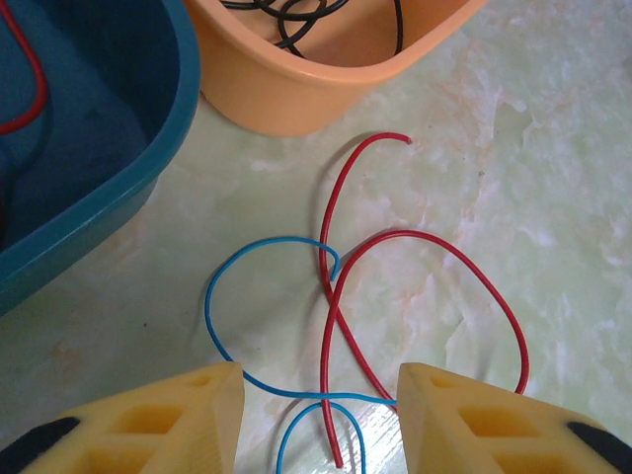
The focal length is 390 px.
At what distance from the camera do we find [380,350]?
0.585 ft

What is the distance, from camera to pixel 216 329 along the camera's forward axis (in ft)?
0.51

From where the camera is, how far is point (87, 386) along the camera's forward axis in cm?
13.4

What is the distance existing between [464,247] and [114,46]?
18.7cm

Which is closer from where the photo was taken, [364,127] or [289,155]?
[289,155]

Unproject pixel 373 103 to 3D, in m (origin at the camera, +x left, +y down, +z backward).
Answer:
(-0.032, -0.074, -0.215)

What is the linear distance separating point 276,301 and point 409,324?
0.220ft

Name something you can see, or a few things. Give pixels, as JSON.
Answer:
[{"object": "red cable", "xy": [444, 244]}, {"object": "blue cable", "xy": [235, 257]}]

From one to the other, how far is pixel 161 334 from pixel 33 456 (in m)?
0.09

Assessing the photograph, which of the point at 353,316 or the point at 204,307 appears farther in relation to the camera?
the point at 353,316

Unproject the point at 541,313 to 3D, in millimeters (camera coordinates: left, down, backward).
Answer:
(-129, 44, -220)

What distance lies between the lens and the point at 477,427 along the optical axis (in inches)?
2.65

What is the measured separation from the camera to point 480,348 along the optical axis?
0.20m

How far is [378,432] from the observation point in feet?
0.55

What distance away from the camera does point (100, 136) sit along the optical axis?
0.15 m

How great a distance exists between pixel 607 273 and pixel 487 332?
0.375 feet

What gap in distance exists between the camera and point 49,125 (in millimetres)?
147

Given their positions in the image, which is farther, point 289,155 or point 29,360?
point 289,155
